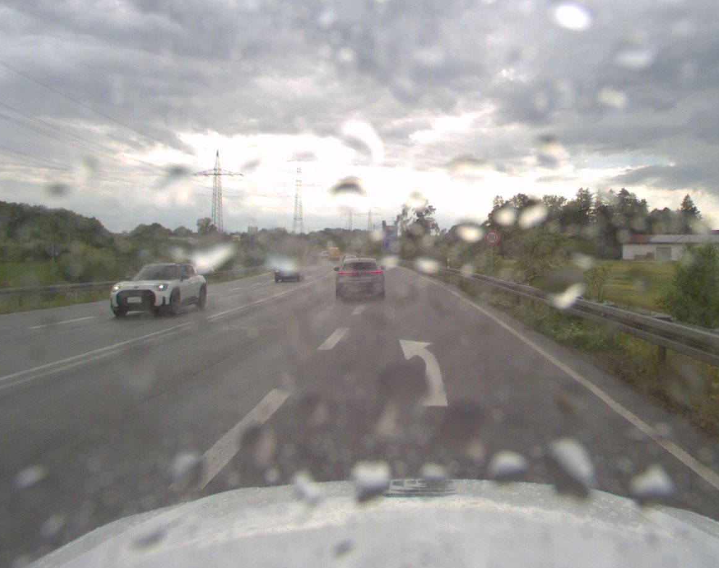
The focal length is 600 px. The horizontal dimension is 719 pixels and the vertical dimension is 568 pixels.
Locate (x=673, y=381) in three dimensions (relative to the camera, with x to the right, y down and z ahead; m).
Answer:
(3.83, 1.16, 7.09)

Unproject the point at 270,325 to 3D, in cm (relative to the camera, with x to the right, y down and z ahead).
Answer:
(-199, 92, 1395)

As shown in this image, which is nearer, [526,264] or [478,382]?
[478,382]

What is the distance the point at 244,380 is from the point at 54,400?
2.09 m

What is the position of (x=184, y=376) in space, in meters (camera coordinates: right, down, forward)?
(-2.24, 1.18, 8.05)

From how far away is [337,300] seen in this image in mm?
20397

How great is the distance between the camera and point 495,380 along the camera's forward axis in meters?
7.06

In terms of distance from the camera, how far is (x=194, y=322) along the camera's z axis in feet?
50.2

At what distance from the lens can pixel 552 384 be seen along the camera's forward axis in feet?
22.0

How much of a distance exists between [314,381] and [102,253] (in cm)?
7352

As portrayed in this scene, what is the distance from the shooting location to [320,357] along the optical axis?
9.23m

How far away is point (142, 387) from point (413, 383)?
128 inches

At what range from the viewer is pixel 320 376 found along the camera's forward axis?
785 cm

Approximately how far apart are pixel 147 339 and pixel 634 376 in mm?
8964

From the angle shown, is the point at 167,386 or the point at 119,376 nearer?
the point at 167,386

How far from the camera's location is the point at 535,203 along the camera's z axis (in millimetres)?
23428

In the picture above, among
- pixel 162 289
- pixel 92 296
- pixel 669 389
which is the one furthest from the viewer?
pixel 92 296

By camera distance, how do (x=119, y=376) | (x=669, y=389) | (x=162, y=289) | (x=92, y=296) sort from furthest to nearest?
(x=92, y=296) → (x=162, y=289) → (x=119, y=376) → (x=669, y=389)

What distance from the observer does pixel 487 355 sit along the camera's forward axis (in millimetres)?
8824

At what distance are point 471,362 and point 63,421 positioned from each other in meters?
4.96

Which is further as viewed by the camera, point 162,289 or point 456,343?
point 162,289

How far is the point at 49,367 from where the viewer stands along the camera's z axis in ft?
30.1

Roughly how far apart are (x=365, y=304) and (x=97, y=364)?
11.7 meters
